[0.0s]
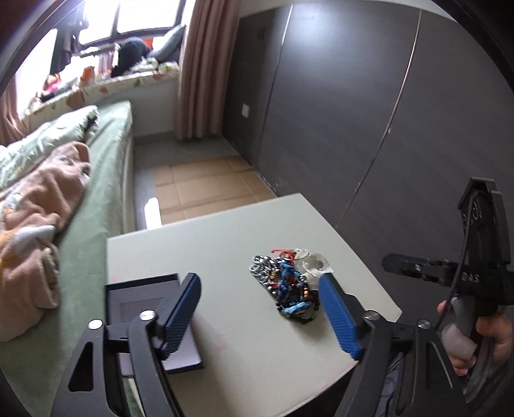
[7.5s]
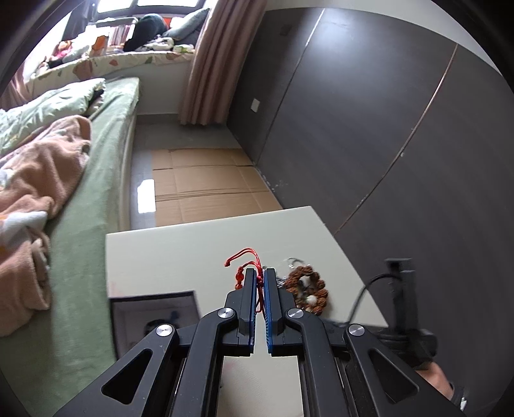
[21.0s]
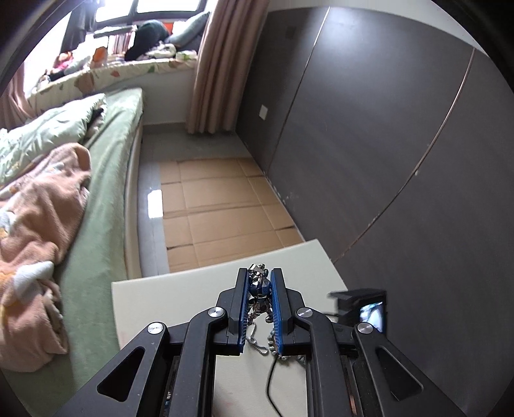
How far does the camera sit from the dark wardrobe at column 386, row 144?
~21.6 inches
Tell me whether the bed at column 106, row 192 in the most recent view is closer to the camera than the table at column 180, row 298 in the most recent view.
nope
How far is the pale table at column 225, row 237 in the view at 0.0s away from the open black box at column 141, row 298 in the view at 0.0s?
~7.2 inches
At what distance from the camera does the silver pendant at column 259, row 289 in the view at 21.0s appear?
~4.4 inches
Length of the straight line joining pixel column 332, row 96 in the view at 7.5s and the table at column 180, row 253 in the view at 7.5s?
~34.4 inches
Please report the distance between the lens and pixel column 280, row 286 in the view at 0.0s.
~10.8 inches
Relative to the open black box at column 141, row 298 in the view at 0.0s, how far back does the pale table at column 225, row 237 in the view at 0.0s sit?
~5.1 inches
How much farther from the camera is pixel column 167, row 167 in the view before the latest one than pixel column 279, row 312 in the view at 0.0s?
32.5 inches
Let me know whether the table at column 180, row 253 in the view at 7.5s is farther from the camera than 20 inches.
nope
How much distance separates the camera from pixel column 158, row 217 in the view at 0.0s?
~37.3 inches
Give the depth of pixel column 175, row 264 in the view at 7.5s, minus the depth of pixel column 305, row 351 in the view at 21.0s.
8.4 inches
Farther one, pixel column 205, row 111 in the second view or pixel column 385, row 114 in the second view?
pixel column 205, row 111 in the second view
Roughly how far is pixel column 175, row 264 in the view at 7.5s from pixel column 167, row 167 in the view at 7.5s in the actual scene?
~39.7 inches
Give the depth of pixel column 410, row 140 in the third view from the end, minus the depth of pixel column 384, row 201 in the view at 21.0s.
-5.8 inches
